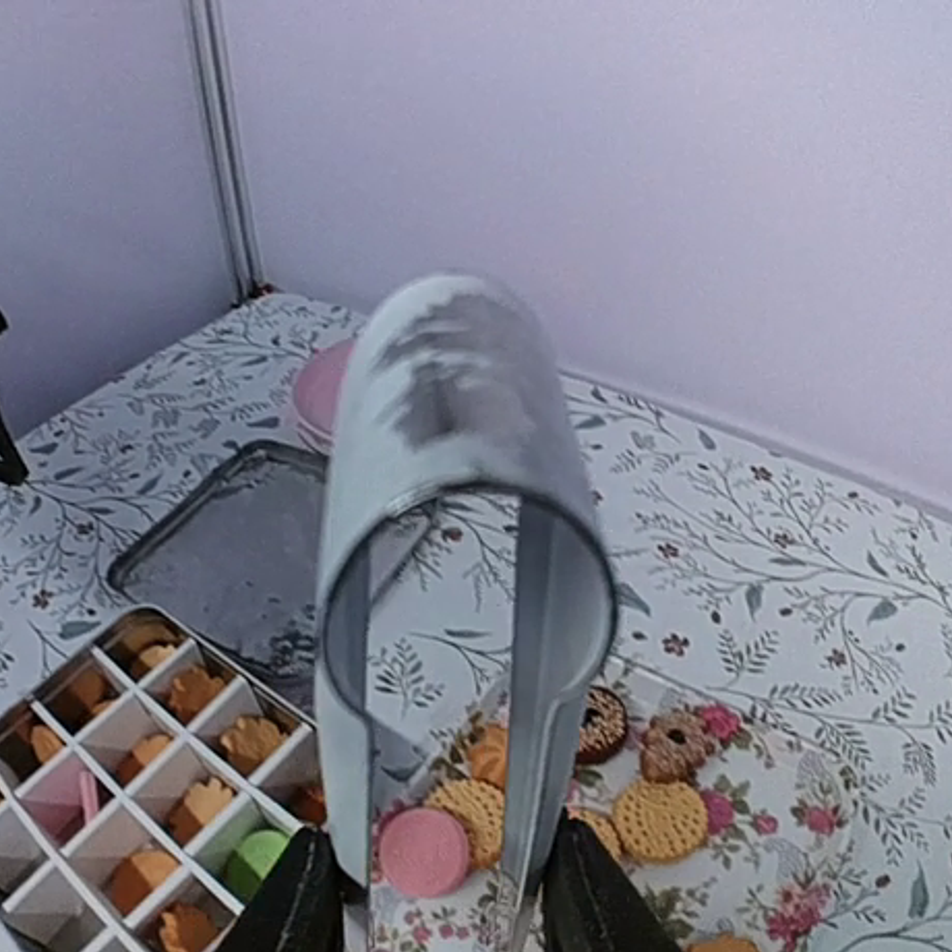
the flowered tray at 777,795 camera depth = 31.8 centimetres
TCP lateral offset to the flowered tray at 777,795 = right by 18.1 centimetres
